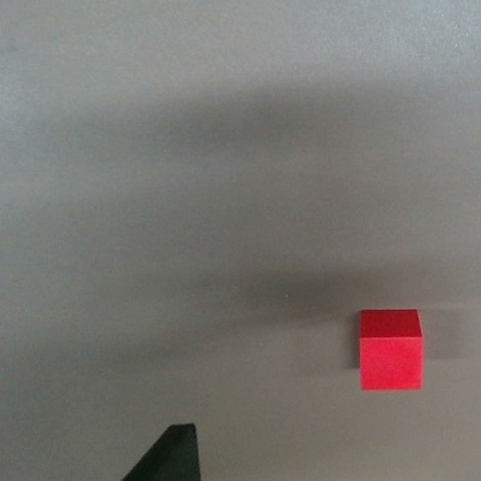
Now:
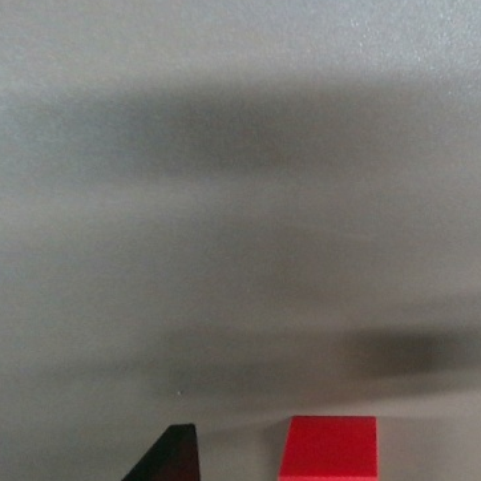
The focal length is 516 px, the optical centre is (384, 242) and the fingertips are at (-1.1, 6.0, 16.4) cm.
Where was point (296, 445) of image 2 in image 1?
[366, 325]
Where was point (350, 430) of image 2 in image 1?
[400, 316]
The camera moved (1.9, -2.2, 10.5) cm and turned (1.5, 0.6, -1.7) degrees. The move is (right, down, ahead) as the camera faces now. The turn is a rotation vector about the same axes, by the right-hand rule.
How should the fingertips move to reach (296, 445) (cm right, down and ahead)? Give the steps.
Match in image 1: (366, 325)
Lens distortion: small
Without the rotation = (366, 325) rotated by (-1.5, -0.6, 1.7) degrees = (358, 338)
Disparity in y = 338 - 445 = -107 px
Pixels from centre = 338 - 242 = 96 px
Depth = (focal length * move down - pixels from centre * move ahead) / disparity = (516 * (-2.2) - 96 * 10.5) / (-107) = (-1135.2 - 1008) / (-107) = -2143.2 / (-107) = 20.0 cm
Right of the camera = (x - centre x) * depth / focal length = (296 - 384) * 20.0 / 516 = -3.4 cm
Down from the camera = (y - centre y) * depth / focal length = (445 - 242) * 20.0 / 516 = 7.9 cm
From the fingertips = (right, down, depth) - fingertips = (-3.4, 7.9, 20.0) - (-1.1, 6.0, 16.4) = (-2.3, 1.9, 3.6) cm
If I closed now, would that point be between the fingertips? no
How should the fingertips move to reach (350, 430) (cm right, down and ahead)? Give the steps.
Match in image 1: (400, 316)
Lens distortion: small
Without the rotation = (400, 316) rotated by (-1.5, -0.6, 1.7) degrees = (392, 330)
Disparity in y = 330 - 430 = -100 px
Pixels from centre = 330 - 242 = 88 px
Depth = (focal length * move down - pixels from centre * move ahead) / disparity = (516 * (-2.2) - 88 * 10.5) / (-100) = (-1135.2 - 924) / (-100) = -2059.2 / (-100) = 20.6 cm
Right of the camera = (x - centre x) * depth / focal length = (350 - 384) * 20.6 / 516 = -1.4 cm
Down from the camera = (y - centre y) * depth / focal length = (430 - 242) * 20.6 / 516 = 7.5 cm
From the fingertips = (right, down, depth) - fingertips = (-1.4, 7.5, 20.6) - (-1.1, 6.0, 16.4) = (-0.3, 1.5, 4.2) cm
If I closed now, would that point be between the fingertips? no
